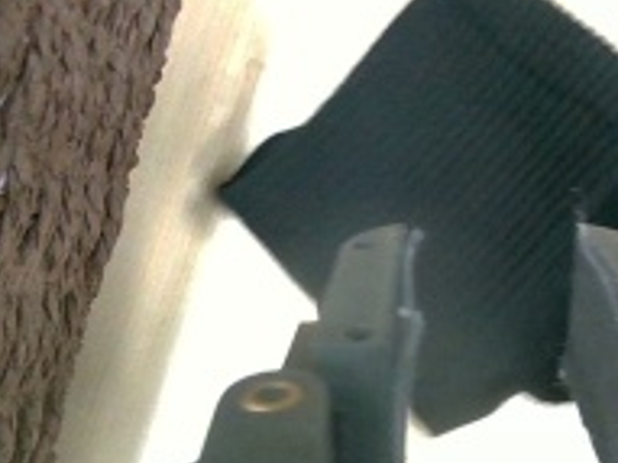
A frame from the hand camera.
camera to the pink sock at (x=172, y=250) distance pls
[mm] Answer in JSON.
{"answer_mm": null}
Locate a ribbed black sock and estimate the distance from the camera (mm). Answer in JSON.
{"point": [499, 157], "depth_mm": 181}
